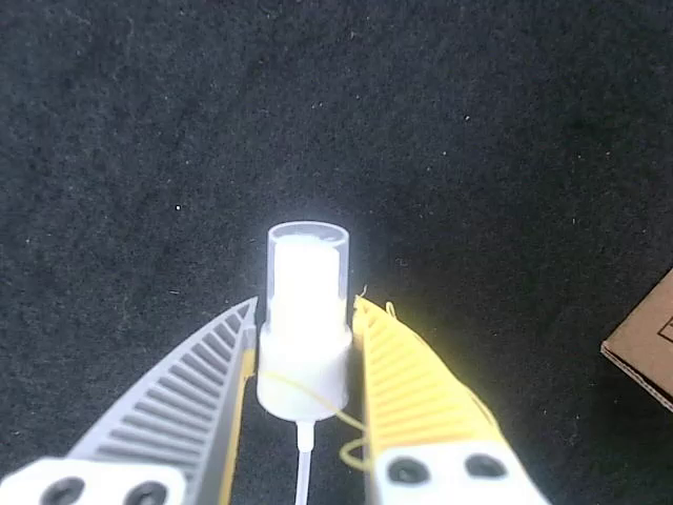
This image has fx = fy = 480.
**Which of the two, the surface at (511, 55) or the surface at (569, 395), is further from the camera?
(A) the surface at (511, 55) (B) the surface at (569, 395)**
(B)

**What's the distance to the box seen at (647, 337) from the camera position?
(A) 7.9 cm (B) 22.0 cm (C) 11.1 cm (D) 15.6 cm**
(D)

**Distance of the surface at (550, 75) from the lens?
(A) 14.3 cm (B) 10.0 cm**
(A)

**Distance of the surface at (82, 227) from the lens?
(A) 14.6 cm (B) 8.9 cm**
(A)

**Depth to the surface at (110, 340), please.
(A) 15.7 cm (B) 29.3 cm (C) 8.4 cm**
(A)

**please estimate depth for the surface at (285, 140)
(A) 4.3 cm (B) 14.3 cm (C) 7.8 cm**
(B)

**How far are the box seen at (647, 337) and the surface at (110, 340) from each other?
(A) 58.5 cm (B) 17.5 cm (C) 32.0 cm**
(B)

**Determine whether the surface at (402, 233) is located at a distance greater than 30 cm from the camera.
(A) Yes (B) No**
(B)

